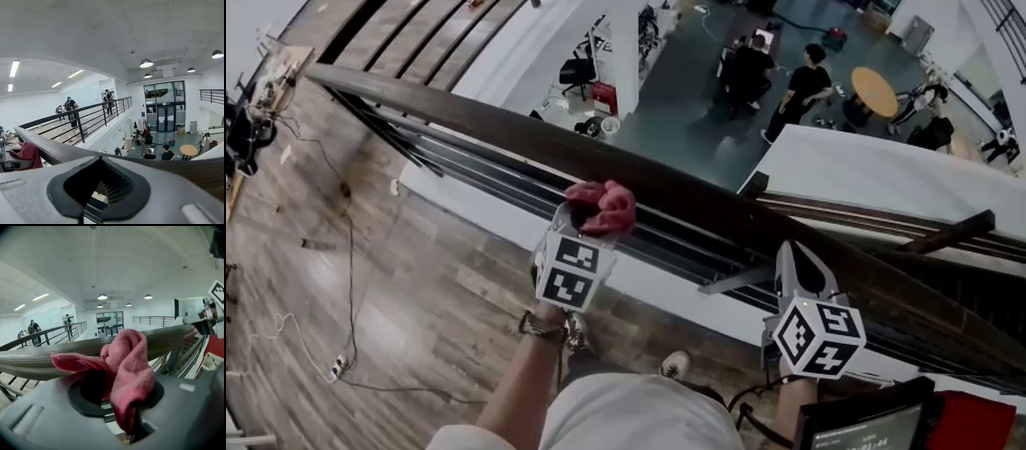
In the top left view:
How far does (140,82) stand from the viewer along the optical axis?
6.55m

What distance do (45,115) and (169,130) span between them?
10807mm

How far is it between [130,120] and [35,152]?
7.84m

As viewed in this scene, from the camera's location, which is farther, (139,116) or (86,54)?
(139,116)

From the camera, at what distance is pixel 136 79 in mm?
6869

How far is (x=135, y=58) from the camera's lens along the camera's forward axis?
4.82 metres

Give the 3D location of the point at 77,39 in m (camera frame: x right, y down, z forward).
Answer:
(-0.859, -1.938, 1.742)

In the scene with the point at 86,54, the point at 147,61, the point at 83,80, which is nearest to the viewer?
the point at 86,54

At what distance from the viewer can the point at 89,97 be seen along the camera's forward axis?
18.105ft

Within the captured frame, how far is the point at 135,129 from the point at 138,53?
6.10 m

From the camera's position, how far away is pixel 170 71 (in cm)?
447.2

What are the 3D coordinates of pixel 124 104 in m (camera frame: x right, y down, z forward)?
(0.899, -0.508, 5.882)

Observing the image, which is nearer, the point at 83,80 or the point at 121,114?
the point at 121,114

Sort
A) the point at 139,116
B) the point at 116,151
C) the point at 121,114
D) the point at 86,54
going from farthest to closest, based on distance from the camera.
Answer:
the point at 139,116 → the point at 121,114 → the point at 116,151 → the point at 86,54

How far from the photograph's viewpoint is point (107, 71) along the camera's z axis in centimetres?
321.8

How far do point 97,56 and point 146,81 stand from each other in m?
4.93

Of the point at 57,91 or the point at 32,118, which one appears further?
the point at 57,91

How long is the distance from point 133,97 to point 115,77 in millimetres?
3536

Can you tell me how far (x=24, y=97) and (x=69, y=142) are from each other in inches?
218.81

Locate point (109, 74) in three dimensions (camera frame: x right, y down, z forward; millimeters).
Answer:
(-73, -1625, 3451)

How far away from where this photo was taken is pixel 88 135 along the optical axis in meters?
2.36

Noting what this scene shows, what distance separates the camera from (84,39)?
78.60 inches

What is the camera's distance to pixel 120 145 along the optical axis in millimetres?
4215
